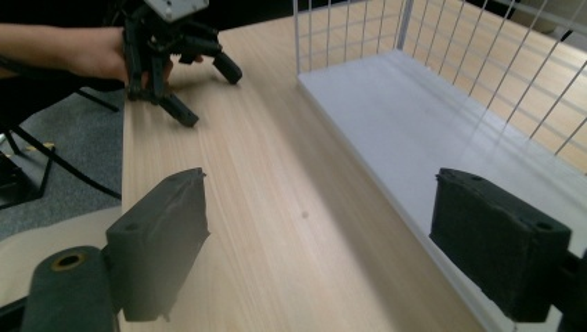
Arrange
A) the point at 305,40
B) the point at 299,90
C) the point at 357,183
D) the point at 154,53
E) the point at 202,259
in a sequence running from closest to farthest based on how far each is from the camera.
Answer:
the point at 202,259 < the point at 357,183 < the point at 154,53 < the point at 299,90 < the point at 305,40

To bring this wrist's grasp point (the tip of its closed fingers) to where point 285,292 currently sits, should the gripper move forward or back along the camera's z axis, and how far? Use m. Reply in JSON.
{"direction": "forward", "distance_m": 0.102}

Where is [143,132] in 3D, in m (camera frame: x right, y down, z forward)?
(-0.173, -0.040, 0.348)

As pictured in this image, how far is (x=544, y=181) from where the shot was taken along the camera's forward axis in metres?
0.255

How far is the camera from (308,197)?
0.271 meters

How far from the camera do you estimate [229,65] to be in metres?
0.385

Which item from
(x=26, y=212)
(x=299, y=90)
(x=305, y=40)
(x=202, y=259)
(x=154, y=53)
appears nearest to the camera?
(x=202, y=259)

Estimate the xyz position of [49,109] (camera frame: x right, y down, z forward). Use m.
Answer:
(-1.278, -0.299, 1.566)

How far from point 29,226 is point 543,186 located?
1468 mm

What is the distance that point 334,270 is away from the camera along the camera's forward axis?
22.3 cm

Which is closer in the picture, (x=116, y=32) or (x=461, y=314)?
(x=461, y=314)

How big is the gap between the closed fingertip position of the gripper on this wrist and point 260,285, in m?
0.136

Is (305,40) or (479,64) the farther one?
(305,40)

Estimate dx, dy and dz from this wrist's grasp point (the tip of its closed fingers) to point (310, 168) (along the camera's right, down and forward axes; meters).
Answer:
(0.009, -0.007, 0.182)

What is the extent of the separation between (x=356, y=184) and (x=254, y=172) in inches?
3.89

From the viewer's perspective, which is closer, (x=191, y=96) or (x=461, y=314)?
(x=461, y=314)

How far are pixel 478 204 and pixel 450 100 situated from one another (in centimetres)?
30.4

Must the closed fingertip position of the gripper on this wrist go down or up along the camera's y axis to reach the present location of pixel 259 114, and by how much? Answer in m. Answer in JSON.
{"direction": "up", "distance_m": 0.071}

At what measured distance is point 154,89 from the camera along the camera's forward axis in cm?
31.6

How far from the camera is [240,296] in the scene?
0.701ft

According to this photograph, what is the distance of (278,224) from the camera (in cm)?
25.3

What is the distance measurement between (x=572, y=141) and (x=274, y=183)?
0.258m

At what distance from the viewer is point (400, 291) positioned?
21.0cm

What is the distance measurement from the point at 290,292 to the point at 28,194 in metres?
1.412

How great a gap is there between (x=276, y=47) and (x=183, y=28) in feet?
0.516

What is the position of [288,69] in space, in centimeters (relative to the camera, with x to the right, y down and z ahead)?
(-0.5, -13.7, 42.3)

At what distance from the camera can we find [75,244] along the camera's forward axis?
12.77 inches
